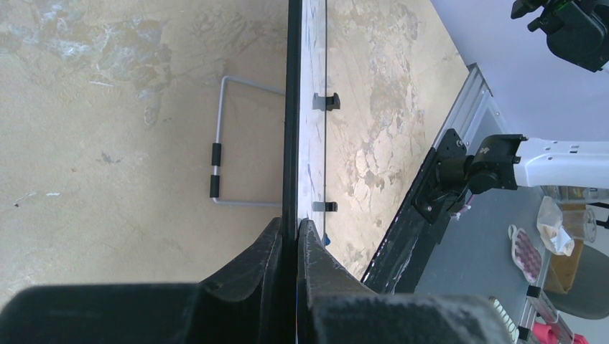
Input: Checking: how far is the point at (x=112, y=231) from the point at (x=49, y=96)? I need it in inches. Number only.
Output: 5.4
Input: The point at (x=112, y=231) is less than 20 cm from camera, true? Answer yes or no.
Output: no
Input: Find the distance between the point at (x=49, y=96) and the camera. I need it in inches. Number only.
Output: 10.9
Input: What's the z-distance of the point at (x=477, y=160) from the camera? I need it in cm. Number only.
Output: 49.7
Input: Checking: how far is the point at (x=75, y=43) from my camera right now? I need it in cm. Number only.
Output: 29.1
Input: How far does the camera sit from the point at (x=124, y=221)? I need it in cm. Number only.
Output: 30.6
